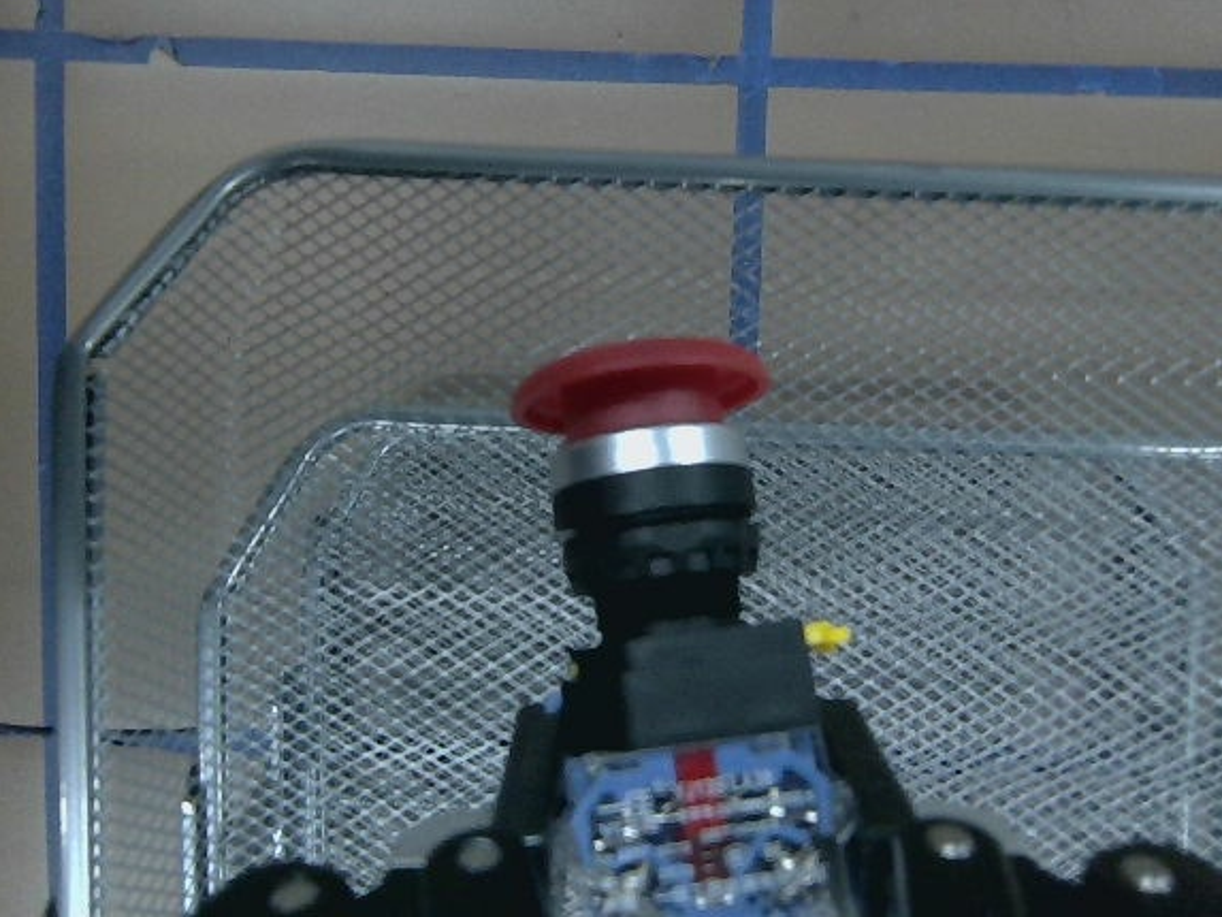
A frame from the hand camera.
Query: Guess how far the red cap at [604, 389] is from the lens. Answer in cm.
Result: 16.2 cm
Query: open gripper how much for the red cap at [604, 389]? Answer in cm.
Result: 1.4 cm
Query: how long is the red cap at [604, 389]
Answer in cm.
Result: 4.3 cm
